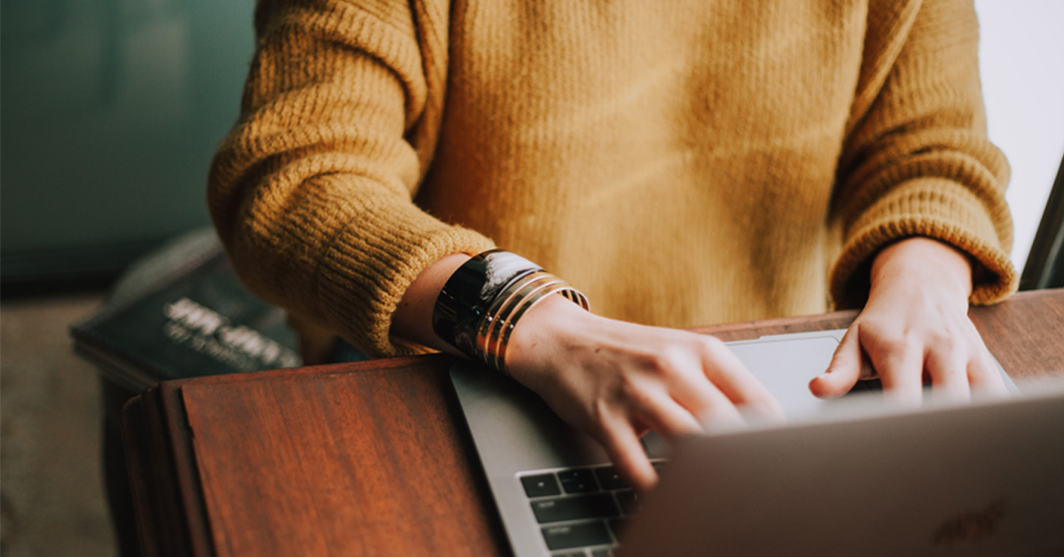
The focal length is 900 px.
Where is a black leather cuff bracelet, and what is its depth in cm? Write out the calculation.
Location: (474, 295)
Opposite edges: (441, 338), (510, 253)
Size in the image = sqrt((510 - 441)**2 + (338 - 253)**2) = 109 px
Actual size ~ 6.5 cm
Depth = focal length * actual size / size in the image = 900 * 6.5 / 109 = 53.7 cm
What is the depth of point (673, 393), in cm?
47.0
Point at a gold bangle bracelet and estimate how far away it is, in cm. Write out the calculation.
Location: (514, 311)
Opposite edges: (475, 350), (558, 277)
Size in the image = sqrt((558 - 475)**2 + (350 - 277)**2) = 111 px
Actual size ~ 6.3 cm
Depth = focal length * actual size / size in the image = 900 * 6.3 / 111 = 51.1 cm
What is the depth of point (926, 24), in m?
0.75
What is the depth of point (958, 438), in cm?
36.0
